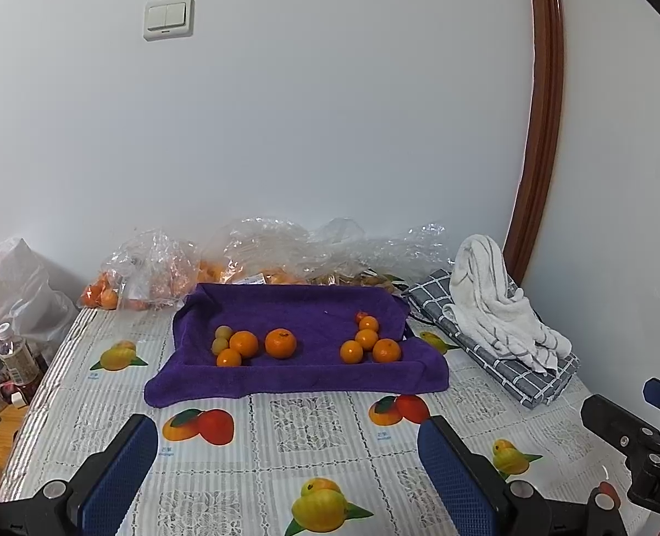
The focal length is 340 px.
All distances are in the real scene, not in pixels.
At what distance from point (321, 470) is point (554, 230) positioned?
2.380 ft

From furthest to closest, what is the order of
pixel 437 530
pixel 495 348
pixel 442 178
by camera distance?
1. pixel 442 178
2. pixel 495 348
3. pixel 437 530

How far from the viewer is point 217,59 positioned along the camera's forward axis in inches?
19.56

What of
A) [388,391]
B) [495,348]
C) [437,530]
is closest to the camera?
[437,530]

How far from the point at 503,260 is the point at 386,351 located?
0.279 metres

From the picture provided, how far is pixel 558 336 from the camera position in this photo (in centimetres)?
49.0

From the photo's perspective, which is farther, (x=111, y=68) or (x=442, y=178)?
(x=442, y=178)

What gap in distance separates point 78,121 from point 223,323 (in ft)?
1.601

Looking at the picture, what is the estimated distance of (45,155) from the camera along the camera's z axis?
471 millimetres

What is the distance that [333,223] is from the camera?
1.953ft

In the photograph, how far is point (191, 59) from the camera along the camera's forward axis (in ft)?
1.590

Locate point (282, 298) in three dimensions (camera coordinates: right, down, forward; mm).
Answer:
(-81, 52, 568)

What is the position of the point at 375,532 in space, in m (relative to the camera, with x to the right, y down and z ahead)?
(0.050, 0.238, 0.240)

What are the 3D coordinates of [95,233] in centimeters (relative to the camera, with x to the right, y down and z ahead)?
(-47.1, -9.0, 57.0)

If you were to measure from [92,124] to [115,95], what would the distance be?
0.070 m

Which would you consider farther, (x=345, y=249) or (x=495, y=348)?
(x=345, y=249)

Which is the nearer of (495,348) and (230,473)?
(230,473)

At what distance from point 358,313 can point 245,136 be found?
37.1 centimetres

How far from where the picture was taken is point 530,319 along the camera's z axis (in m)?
0.485

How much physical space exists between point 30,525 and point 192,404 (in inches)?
13.77

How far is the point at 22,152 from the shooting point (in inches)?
17.61

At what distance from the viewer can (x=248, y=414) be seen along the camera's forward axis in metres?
0.357

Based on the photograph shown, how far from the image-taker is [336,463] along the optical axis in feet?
1.022
